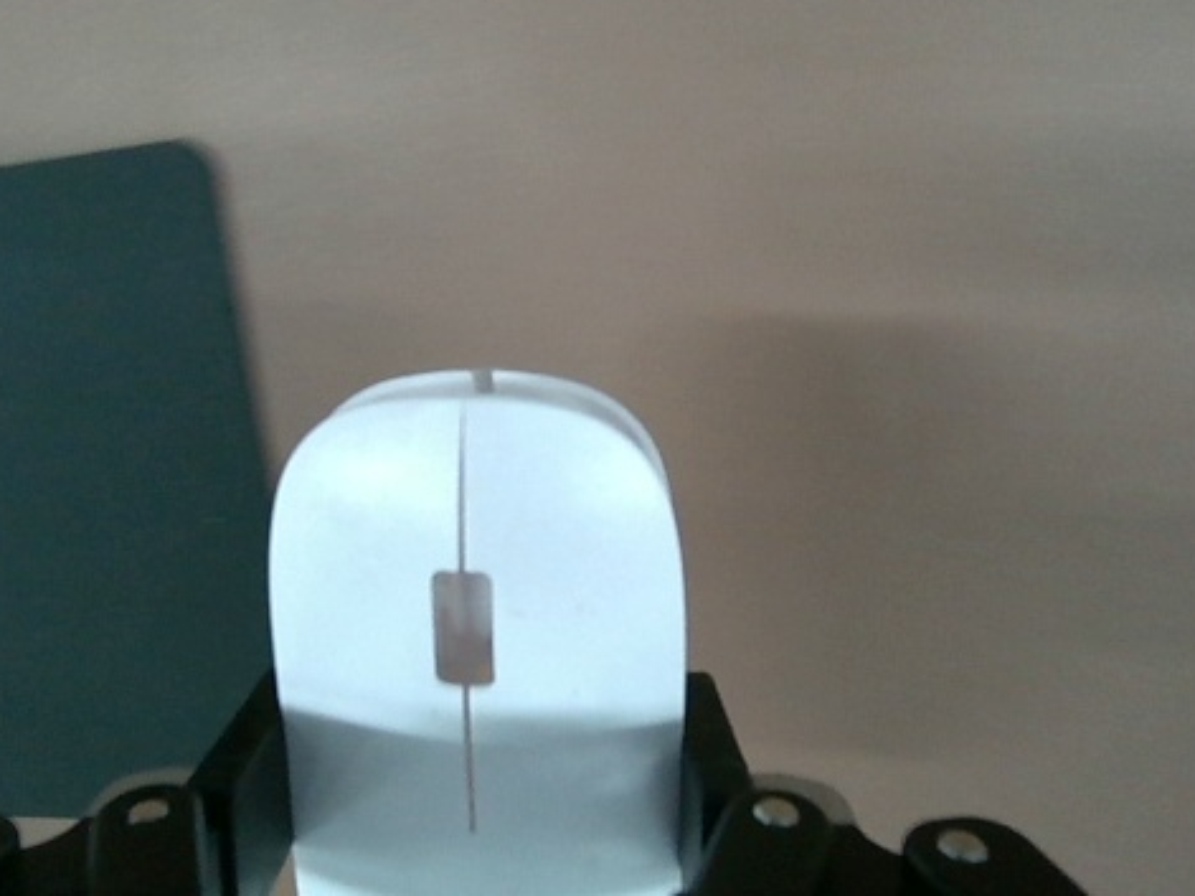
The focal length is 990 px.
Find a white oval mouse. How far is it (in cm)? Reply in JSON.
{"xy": [480, 610], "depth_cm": 13.8}
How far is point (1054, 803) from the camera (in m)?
0.252
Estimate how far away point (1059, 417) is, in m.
0.232
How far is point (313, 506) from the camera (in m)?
0.138
